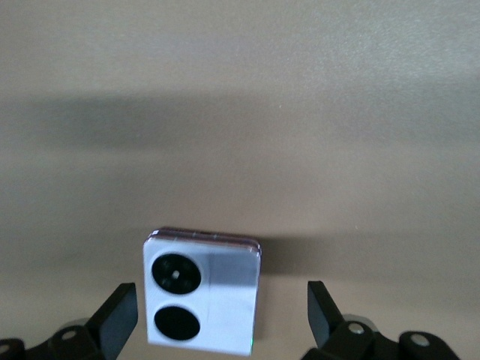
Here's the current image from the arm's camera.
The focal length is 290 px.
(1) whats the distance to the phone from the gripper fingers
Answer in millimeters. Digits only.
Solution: 20
